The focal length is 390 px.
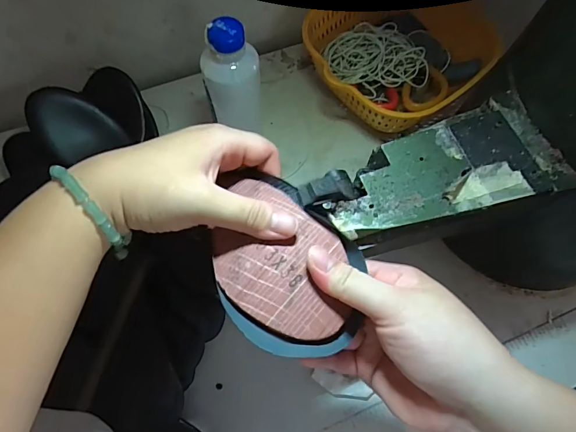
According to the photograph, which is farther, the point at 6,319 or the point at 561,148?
the point at 561,148

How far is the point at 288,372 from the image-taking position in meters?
0.397

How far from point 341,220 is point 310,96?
12.80 inches

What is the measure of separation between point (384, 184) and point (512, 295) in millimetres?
267

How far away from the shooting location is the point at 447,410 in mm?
195

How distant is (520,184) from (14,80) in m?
0.545

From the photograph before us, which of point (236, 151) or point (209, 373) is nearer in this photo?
point (236, 151)

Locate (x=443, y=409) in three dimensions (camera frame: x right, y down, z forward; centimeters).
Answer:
(7.8, 9.6, 19.6)

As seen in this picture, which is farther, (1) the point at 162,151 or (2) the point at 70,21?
(2) the point at 70,21

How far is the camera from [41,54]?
452 millimetres

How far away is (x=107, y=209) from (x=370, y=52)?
1.254ft

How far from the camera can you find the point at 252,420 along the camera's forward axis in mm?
383

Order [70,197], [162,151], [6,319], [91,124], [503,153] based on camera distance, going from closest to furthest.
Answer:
[6,319]
[70,197]
[162,151]
[503,153]
[91,124]

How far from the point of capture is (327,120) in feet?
1.703

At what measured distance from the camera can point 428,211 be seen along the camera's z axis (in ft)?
0.869

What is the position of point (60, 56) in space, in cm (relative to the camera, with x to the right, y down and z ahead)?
(-26.7, -18.7, 46.0)

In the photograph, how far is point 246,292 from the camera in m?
0.234

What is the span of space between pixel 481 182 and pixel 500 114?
0.211 ft

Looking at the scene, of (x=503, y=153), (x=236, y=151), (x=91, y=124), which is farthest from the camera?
(x=91, y=124)

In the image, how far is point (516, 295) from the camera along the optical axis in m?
0.434

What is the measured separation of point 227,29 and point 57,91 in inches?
8.49

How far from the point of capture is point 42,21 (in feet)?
1.381

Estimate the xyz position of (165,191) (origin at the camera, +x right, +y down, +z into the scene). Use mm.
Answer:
(-67, -14, 215)
